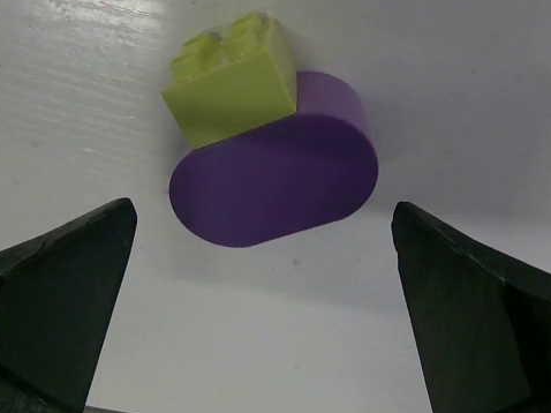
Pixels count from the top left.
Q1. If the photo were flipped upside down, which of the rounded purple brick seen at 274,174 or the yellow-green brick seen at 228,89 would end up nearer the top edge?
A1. the rounded purple brick

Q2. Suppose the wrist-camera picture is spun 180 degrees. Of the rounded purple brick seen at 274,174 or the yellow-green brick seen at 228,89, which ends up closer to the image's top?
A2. the rounded purple brick

